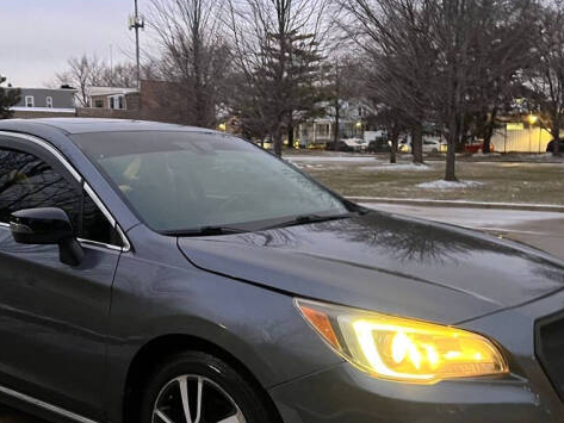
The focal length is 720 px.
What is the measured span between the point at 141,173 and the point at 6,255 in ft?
2.44

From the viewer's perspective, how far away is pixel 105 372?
2.92 m

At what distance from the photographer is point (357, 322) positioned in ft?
7.92

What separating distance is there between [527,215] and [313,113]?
36.4 metres

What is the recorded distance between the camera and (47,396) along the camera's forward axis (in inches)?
126

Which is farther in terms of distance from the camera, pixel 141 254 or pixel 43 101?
pixel 43 101

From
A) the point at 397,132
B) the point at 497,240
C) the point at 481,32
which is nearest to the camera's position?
the point at 497,240

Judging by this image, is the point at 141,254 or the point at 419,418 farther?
the point at 141,254

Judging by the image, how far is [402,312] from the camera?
7.97 ft

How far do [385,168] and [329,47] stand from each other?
9824 millimetres

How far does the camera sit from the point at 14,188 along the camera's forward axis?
141 inches

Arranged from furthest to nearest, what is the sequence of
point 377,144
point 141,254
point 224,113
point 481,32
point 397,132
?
point 377,144 → point 397,132 → point 224,113 → point 481,32 → point 141,254

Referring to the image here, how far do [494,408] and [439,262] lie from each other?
2.45ft

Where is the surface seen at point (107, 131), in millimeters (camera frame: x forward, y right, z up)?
(3787, -921, 422)

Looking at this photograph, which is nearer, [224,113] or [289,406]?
[289,406]

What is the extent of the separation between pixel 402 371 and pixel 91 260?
1432 mm

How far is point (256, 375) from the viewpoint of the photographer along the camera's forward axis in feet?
8.12

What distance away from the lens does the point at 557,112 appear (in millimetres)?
44189

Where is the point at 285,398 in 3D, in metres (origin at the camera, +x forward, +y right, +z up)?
(2.42, 0.01, -0.64)

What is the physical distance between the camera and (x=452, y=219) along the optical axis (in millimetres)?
14117

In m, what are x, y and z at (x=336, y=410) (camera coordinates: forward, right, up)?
(2.33, 0.18, -0.65)

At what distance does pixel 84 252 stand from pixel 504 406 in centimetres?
181

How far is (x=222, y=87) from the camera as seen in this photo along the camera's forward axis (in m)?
24.5
